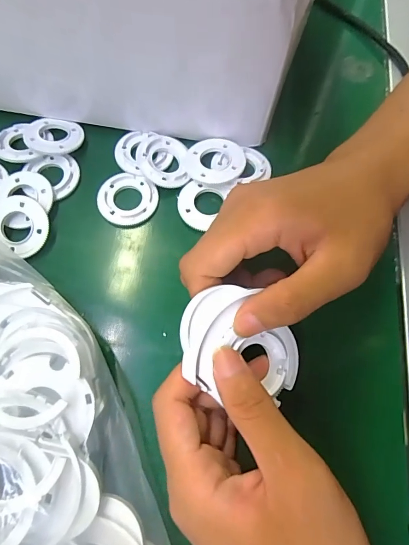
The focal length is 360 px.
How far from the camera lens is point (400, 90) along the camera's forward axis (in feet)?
0.843

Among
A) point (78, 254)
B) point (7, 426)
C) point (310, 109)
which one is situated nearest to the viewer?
point (7, 426)

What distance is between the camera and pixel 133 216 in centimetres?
25.8

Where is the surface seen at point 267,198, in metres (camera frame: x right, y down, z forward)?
(0.028, -0.033, 0.165)

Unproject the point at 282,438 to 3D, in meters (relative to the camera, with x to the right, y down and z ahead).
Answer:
(0.030, 0.066, 0.144)

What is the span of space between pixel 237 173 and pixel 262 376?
0.474 ft

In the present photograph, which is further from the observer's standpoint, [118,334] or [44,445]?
[118,334]

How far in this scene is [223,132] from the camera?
27.9 cm

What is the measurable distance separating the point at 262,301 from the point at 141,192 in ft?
0.477

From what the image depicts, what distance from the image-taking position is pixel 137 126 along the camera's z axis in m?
0.286

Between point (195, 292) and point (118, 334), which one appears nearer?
point (195, 292)

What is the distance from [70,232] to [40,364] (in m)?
0.112

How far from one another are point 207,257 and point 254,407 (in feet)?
0.222

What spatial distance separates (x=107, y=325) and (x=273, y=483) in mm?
139

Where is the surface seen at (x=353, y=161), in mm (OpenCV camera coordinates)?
(80, -60, 204)

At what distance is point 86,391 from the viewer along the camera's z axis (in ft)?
0.588

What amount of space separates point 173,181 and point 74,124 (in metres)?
0.094

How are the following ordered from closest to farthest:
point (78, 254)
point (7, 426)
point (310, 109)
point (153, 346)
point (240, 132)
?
point (7, 426)
point (153, 346)
point (78, 254)
point (240, 132)
point (310, 109)

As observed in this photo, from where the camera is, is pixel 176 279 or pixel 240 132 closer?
pixel 176 279

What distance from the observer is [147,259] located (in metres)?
0.247

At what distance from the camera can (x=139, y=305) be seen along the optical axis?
23.7 centimetres

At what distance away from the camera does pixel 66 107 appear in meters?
0.277

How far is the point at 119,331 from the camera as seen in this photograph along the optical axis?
23.1cm
